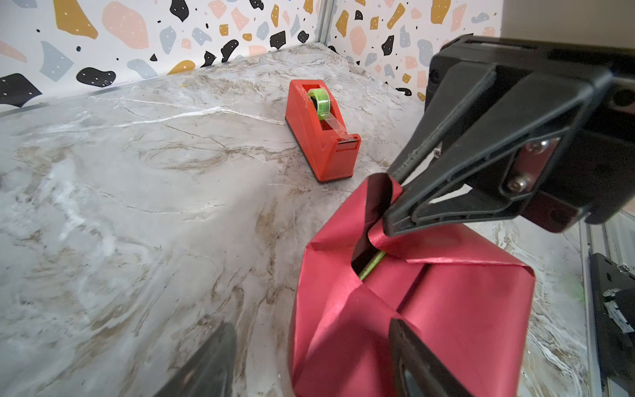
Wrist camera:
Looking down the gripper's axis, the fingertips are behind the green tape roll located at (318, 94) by 0.291 m.
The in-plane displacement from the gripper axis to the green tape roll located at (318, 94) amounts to 0.013 m to the right and 0.083 m up.
